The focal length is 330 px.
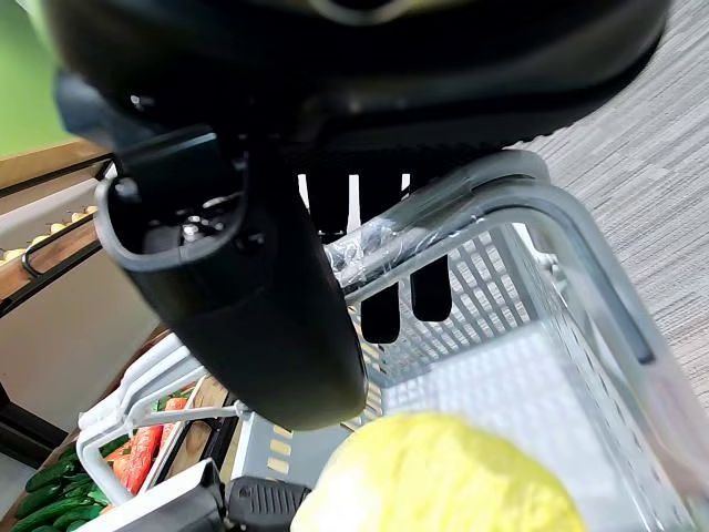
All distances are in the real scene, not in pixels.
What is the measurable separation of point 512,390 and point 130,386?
1.105 ft

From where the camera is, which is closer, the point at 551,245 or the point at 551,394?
the point at 551,245

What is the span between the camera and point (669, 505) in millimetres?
134

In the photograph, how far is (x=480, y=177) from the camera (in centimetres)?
8.4

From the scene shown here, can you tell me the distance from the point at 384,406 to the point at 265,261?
398mm

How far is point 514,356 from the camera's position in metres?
0.36

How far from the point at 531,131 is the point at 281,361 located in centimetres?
6.7

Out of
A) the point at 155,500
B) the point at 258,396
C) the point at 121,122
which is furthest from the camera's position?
the point at 155,500

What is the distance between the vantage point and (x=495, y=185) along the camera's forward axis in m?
0.08

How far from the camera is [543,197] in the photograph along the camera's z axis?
0.08m

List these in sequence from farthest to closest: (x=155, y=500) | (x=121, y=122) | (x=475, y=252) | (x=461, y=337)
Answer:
1. (x=461, y=337)
2. (x=475, y=252)
3. (x=155, y=500)
4. (x=121, y=122)

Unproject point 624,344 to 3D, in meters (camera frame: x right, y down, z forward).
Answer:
(0.075, 0.019, 0.093)

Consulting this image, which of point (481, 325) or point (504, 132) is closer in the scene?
point (504, 132)

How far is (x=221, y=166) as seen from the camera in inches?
2.15

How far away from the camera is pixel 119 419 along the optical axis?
14.6 centimetres

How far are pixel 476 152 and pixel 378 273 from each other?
39mm

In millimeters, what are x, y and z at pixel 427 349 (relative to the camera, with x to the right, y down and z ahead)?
(89, 89, 407)

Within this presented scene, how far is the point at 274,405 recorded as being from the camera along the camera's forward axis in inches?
3.08

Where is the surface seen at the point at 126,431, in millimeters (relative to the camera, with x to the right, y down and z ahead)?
(-101, 69, 149)

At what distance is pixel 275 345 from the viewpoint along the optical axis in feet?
0.22

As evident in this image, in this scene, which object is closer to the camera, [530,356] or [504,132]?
[504,132]
